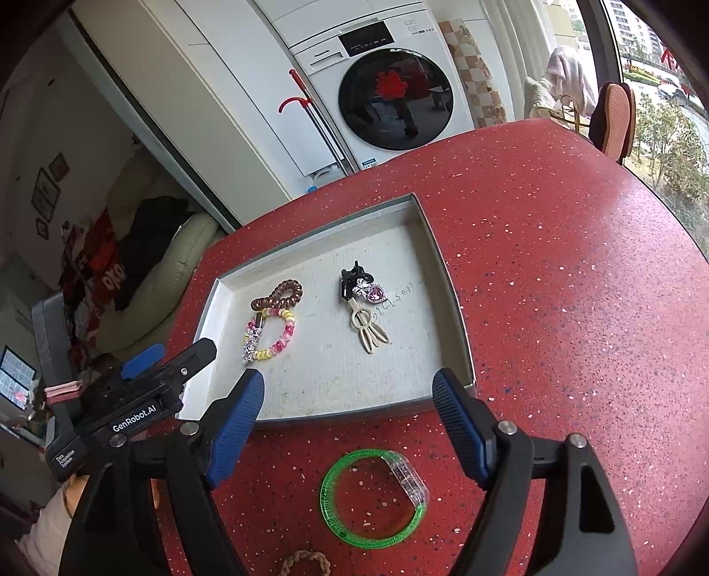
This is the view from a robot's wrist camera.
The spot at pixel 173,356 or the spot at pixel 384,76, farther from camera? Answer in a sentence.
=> In terms of distance to the camera, between the spot at pixel 173,356 and the spot at pixel 384,76 the larger belongs to the spot at pixel 384,76.
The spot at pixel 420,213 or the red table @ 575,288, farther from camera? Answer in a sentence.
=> In terms of distance to the camera, between the spot at pixel 420,213 and the red table @ 575,288 the larger belongs to the spot at pixel 420,213.
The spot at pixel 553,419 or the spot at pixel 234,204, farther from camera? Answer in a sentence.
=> In terms of distance to the camera, between the spot at pixel 553,419 and the spot at pixel 234,204 the larger belongs to the spot at pixel 234,204.
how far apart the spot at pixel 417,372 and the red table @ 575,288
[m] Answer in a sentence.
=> Measured in 3D, the distance from the spot at pixel 417,372 to the red table @ 575,288 is 0.151 m.
